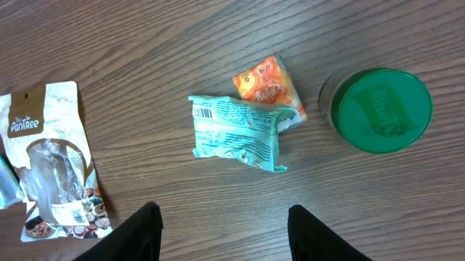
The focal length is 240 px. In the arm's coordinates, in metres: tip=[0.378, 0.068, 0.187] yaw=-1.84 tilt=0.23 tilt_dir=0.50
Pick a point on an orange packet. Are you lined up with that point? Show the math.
Orange packet: at (268, 85)
Spot straight below the gripper: (255, 126)
Error right in the image: about 0.011 m
Error up in the image: about 0.039 m
Image right, in the arm's axes = (cos(yaw), sin(yaw)) = (cos(-1.84), sin(-1.84)) = (-0.266, -0.964)
Image up, in the arm's axes = (-sin(yaw), cos(yaw)) = (0.964, -0.266)
Move = error right * image right + error up * image up = 0.011 * (-0.266, -0.964) + 0.039 * (0.964, -0.266) = (0.035, -0.021) m
Target = tip + move = (0.378, 0.068) + (0.035, -0.021) = (0.413, 0.047) m
Distance to move = sqrt(0.035^2 + (-0.021)^2) = 0.041 m
Lined up (within 0.02 m)? 0.041 >= 0.02, so no
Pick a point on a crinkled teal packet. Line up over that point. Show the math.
Crinkled teal packet: at (236, 130)
Spot straight below the gripper: (255, 126)
Error right in the image: about -0.021 m
Error up in the image: about -0.008 m
Image right, in the arm's axes = (cos(yaw), sin(yaw)) = (cos(-1.84), sin(-1.84)) = (-0.266, -0.964)
Image up, in the arm's axes = (-sin(yaw), cos(yaw)) = (0.964, -0.266)
Move = error right * image right + error up * image up = -0.021 * (-0.266, -0.964) + (-0.008) * (0.964, -0.266) = (-0.002, 0.022) m
Target = tip + move = (0.378, 0.068) + (-0.002, 0.022) = (0.376, 0.090) m
Distance to move = sqrt((-0.002)^2 + 0.022^2) = 0.022 m
Already lined up (within 0.02 m)? 0.022 >= 0.02, so no
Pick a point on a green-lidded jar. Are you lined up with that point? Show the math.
Green-lidded jar: at (381, 109)
Spot straight below the gripper: (255, 126)
Error right in the image: about 0.097 m
Error up in the image: about 0.028 m
Image right, in the arm's axes = (cos(yaw), sin(yaw)) = (cos(-1.84), sin(-1.84)) = (-0.266, -0.964)
Image up, in the arm's axes = (-sin(yaw), cos(yaw)) = (0.964, -0.266)
Move = error right * image right + error up * image up = 0.097 * (-0.266, -0.964) + 0.028 * (0.964, -0.266) = (0.001, -0.101) m
Target = tip + move = (0.378, 0.068) + (0.001, -0.101) = (0.379, -0.033) m
Distance to move = sqrt(0.001^2 + (-0.101)^2) = 0.101 m
Lined up (within 0.02 m)? 0.101 >= 0.02, so no
